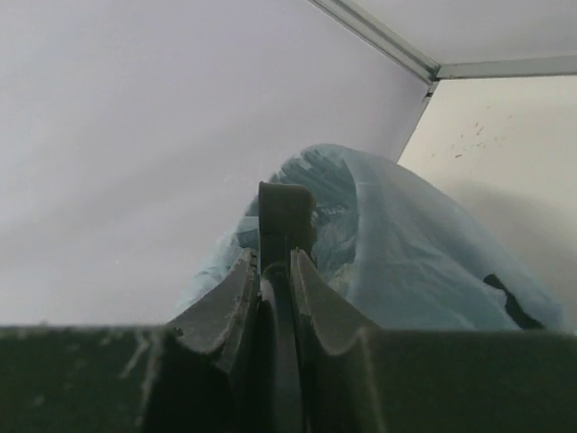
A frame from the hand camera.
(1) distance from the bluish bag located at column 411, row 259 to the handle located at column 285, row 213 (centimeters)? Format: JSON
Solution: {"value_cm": 10.1}
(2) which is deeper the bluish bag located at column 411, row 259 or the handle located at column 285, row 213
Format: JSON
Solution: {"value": "bluish bag"}
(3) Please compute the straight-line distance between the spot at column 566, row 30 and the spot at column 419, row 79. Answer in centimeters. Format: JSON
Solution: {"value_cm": 30.7}
